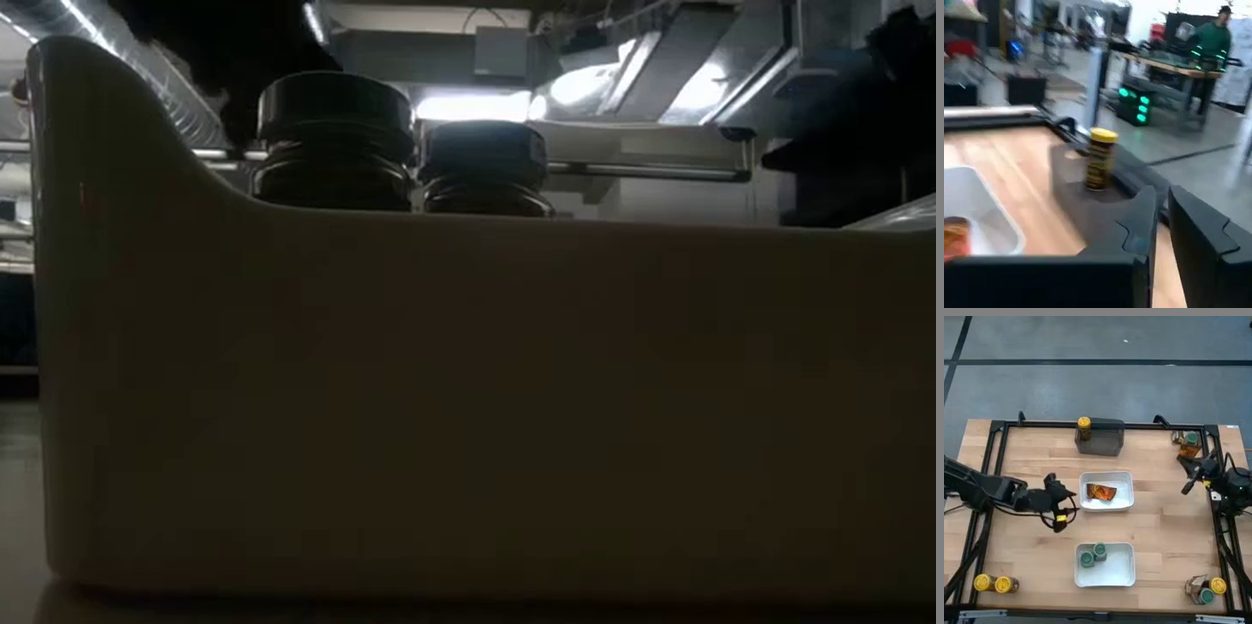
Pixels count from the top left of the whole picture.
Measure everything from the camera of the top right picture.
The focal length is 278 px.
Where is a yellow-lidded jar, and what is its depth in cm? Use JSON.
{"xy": [1100, 157], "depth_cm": 51.9}
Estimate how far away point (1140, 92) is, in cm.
386.5
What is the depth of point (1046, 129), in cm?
79.6
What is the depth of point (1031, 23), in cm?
469.5
